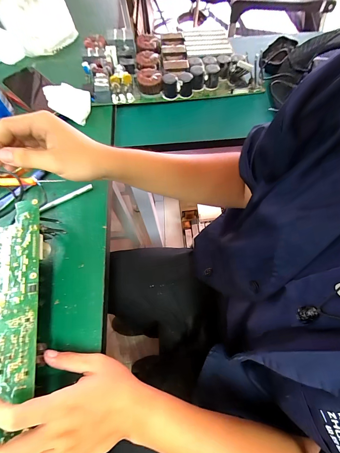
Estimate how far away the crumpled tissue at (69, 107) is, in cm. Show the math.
Edges: (42, 89), (90, 111)
Real size ≈ 9.9 cm
Size in pixels = √((90 − 42)² + (111 − 89)²) = 53 px
Focal length ≈ 230 px
Depth = focal length × real size ÷ size in pixels = 230 × 9.9 ÷ 53 = 43.0 cm
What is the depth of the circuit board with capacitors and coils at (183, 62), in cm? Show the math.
Edges: (83, 70), (258, 57)
Real size ≈ 36.2 cm
Size in pixels = √((258 − 83)² + (70 − 57)²) = 175 px
Depth = focal length × real size ÷ size in pixels = 230 × 36.2 ÷ 175 = 47.6 cm
